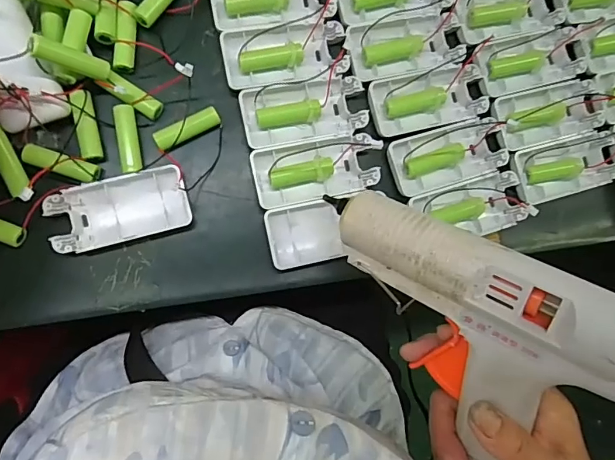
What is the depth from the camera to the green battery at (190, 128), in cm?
33.4
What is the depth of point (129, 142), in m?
0.320
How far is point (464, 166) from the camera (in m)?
0.350
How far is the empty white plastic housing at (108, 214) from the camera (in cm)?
32.2
